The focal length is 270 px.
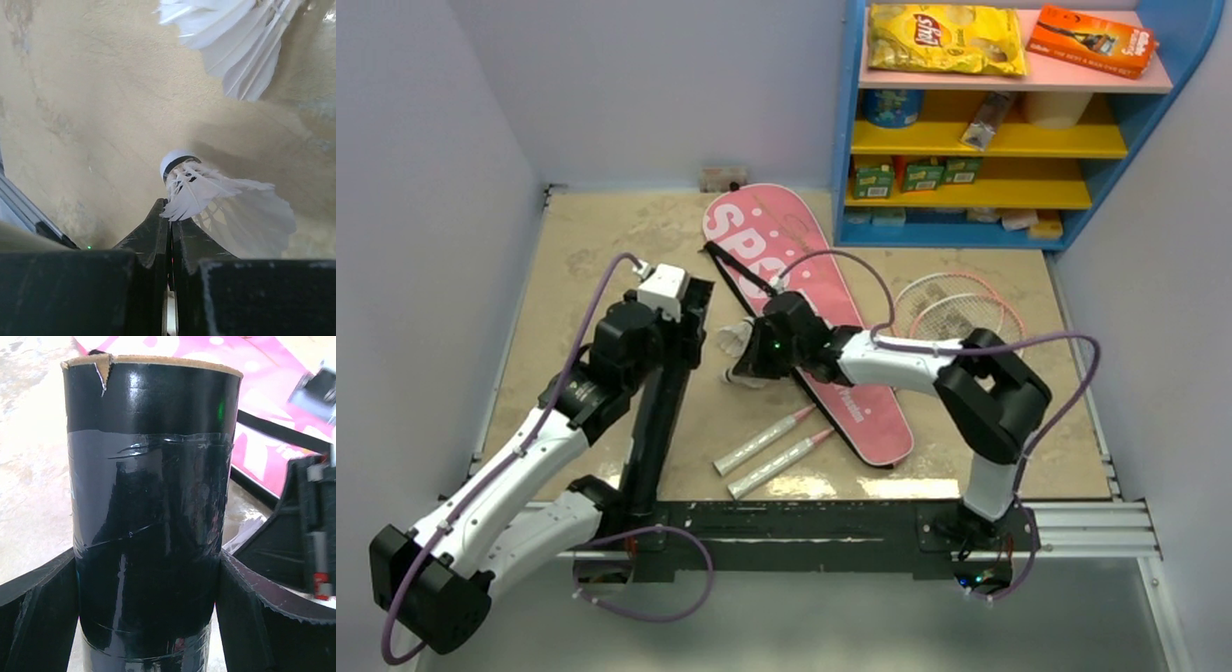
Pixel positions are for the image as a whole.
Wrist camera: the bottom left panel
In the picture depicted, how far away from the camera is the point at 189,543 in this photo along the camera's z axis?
97 millimetres

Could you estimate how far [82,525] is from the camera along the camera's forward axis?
10.1 centimetres

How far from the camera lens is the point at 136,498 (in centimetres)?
8.7

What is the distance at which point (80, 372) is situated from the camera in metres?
0.082

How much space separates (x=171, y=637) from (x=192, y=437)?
7.6cm

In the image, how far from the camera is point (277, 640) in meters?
0.069

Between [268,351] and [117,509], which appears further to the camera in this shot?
[268,351]

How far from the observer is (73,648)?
0.964 ft

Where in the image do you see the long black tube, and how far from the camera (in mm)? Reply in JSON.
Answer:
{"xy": [154, 512], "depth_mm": 89}

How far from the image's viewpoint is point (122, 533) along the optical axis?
0.092 metres

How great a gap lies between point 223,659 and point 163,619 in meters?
0.240

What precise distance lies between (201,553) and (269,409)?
1.052 ft

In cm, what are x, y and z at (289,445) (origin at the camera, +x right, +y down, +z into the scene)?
(15.4, -7.5, 34.7)

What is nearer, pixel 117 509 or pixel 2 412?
pixel 117 509

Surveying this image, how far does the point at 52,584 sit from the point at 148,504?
0.047 m

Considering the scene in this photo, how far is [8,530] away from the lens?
32.7 centimetres

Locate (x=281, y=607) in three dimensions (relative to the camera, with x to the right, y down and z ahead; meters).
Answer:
(0.030, 0.027, 0.072)

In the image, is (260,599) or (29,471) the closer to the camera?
(260,599)
